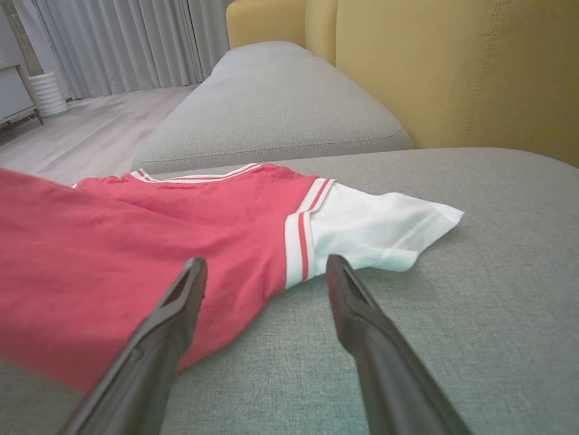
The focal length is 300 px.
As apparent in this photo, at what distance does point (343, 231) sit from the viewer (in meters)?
0.20

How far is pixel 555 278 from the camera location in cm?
19.2

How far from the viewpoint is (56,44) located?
305.2 cm

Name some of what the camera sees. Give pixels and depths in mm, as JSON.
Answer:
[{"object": "white sleeve", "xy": [376, 229], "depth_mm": 205}, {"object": "yellow backrest", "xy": [478, 65], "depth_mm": 474}]

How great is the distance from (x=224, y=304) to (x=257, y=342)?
2.8 centimetres

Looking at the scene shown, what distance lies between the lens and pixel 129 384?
57 millimetres

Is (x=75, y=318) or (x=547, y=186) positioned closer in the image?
(x=75, y=318)

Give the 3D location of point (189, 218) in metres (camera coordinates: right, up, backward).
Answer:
(-0.087, -0.001, -0.250)

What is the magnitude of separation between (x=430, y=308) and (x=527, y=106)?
46.7cm

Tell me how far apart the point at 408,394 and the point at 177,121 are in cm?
69.7

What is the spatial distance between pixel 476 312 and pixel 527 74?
1.484ft

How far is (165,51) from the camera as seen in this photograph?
10.403ft

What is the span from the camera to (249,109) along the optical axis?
2.100 feet

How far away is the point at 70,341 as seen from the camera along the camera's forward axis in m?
0.14

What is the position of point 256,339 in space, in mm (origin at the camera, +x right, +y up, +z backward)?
(-18, -67, -158)

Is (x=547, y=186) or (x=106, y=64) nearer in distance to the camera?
(x=547, y=186)

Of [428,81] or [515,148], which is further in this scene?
[428,81]

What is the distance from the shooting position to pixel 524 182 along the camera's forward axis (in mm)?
303
